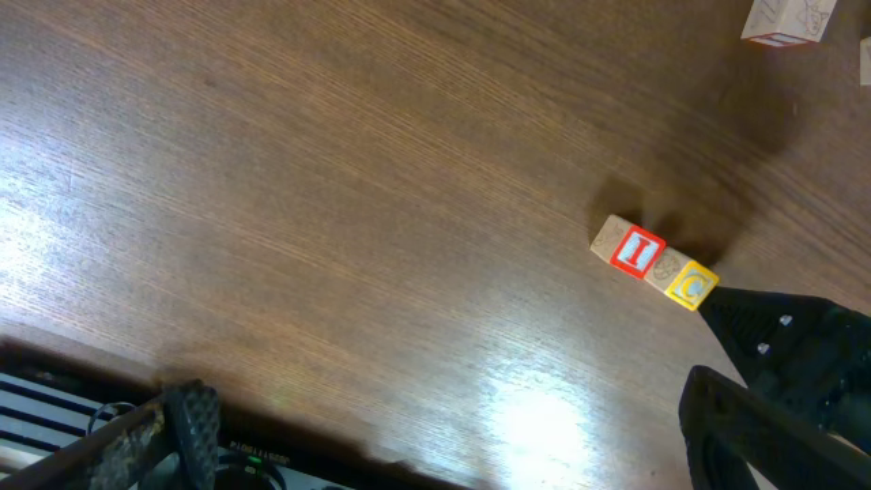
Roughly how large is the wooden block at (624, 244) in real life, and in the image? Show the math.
Physical span ≈ 4.0 cm
Endpoints: (601, 231), (654, 262)
Span in pixels = √((654 − 601)² + (262 − 231)²) = 61 px
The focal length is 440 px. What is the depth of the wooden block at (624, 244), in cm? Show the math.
Depth = focal length × physical span ÷ span in pixels = 440 × 4.0 ÷ 61 = 28.9 cm
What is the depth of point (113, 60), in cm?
25.6
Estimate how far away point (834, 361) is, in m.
0.229
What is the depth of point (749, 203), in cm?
32.4
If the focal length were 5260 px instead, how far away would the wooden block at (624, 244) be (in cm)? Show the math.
Depth = focal length × physical span ÷ span in pixels = 5260 × 4.0 ÷ 61 = 344.9 cm
